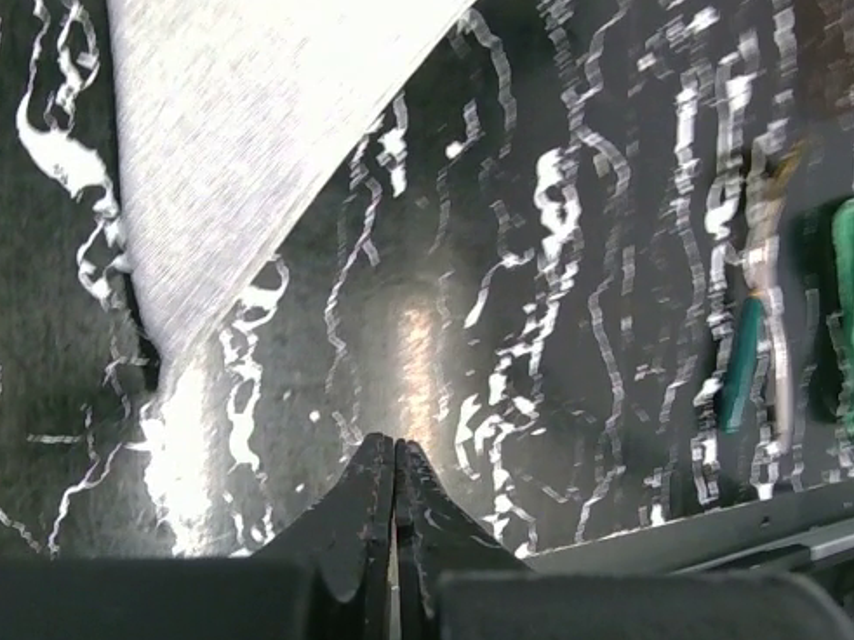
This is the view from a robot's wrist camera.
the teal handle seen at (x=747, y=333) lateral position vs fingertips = Right 20.7 centimeters
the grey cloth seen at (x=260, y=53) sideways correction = Left 5.5 centimeters
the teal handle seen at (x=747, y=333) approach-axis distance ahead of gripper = 20.0 centimeters
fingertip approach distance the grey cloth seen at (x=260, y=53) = 17.3 centimeters
